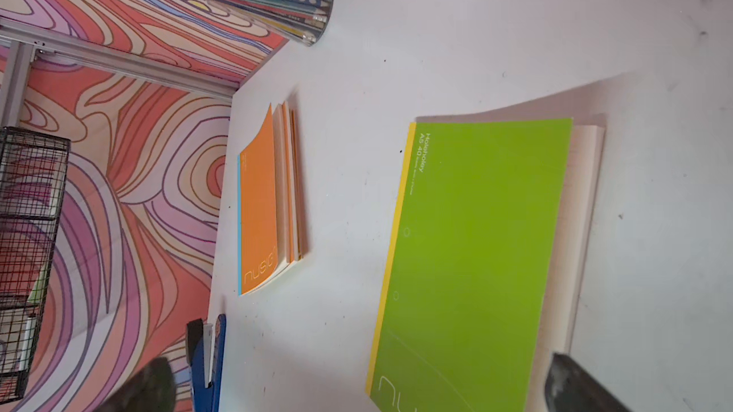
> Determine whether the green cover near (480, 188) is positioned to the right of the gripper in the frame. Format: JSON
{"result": true}
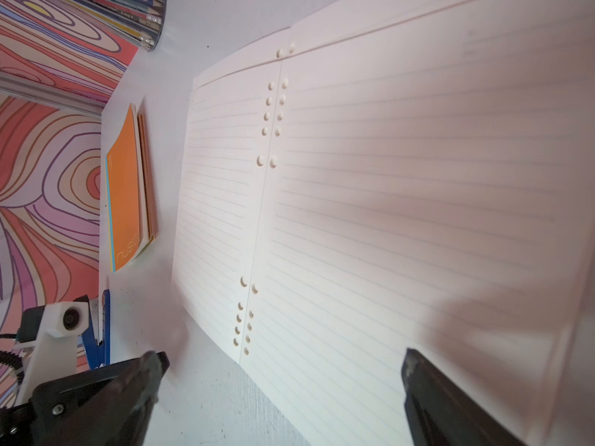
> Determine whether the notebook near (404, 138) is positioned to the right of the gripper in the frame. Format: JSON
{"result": true}
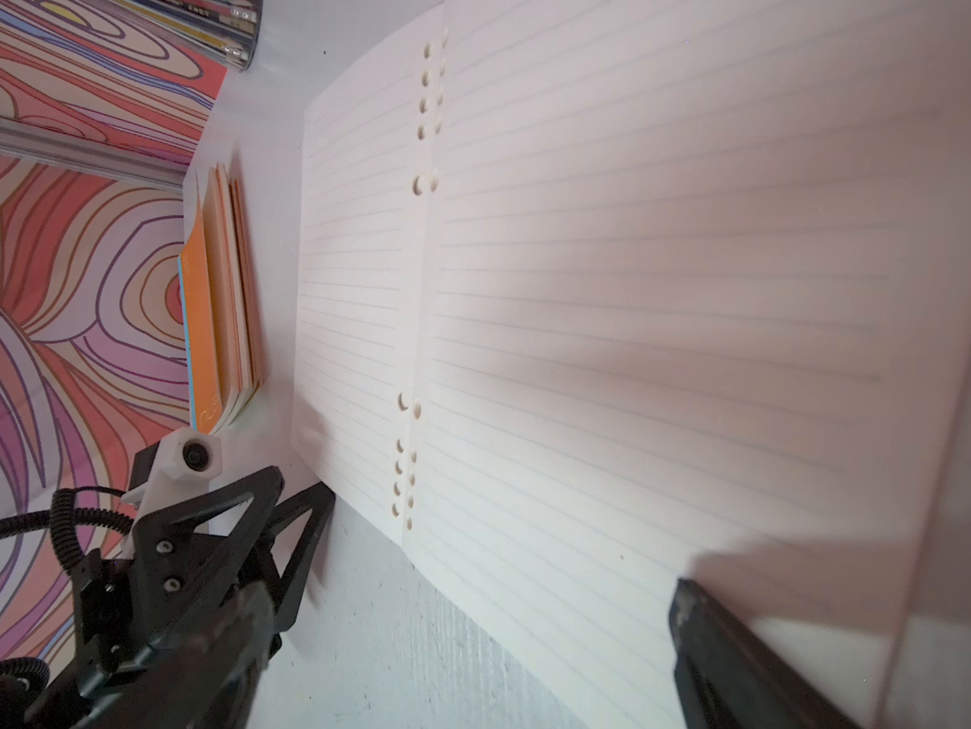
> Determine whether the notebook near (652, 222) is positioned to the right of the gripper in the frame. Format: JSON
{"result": true}
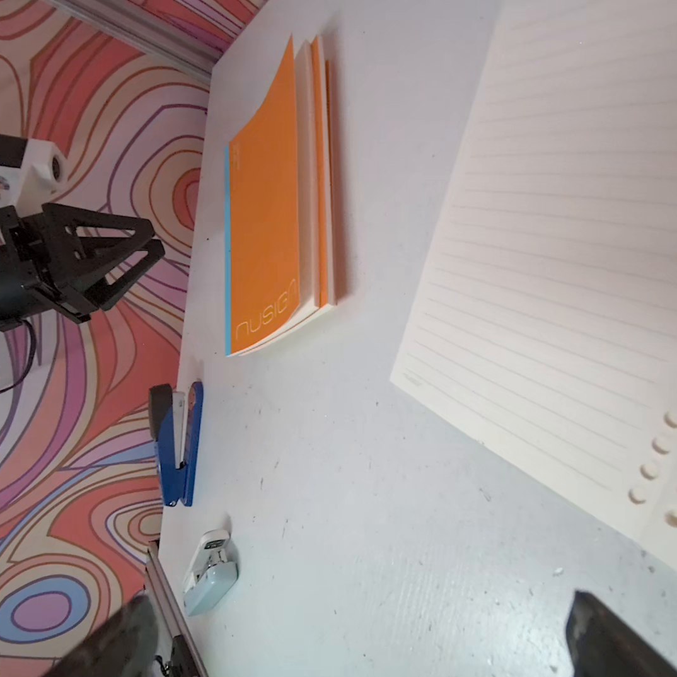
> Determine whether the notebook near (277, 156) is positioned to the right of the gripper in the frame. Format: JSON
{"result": false}
